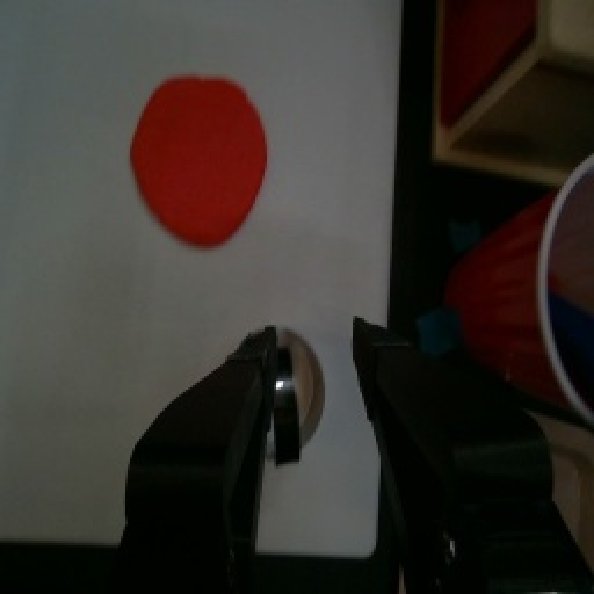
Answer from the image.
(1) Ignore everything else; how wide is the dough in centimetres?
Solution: 8.2 cm.
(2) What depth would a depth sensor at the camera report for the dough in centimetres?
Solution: 22.6 cm.
